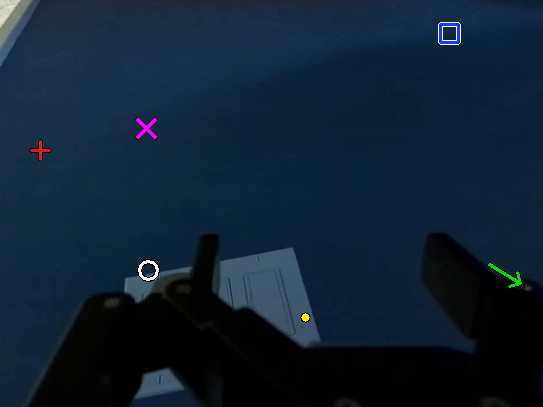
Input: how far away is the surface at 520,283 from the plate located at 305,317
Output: around 23.6 centimetres
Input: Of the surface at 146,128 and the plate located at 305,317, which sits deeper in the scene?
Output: the surface at 146,128
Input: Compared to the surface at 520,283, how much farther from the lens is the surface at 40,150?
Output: around 44.2 centimetres
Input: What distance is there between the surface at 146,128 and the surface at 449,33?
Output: around 49.4 centimetres
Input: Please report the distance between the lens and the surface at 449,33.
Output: around 67.6 centimetres
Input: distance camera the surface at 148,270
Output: around 39.4 centimetres
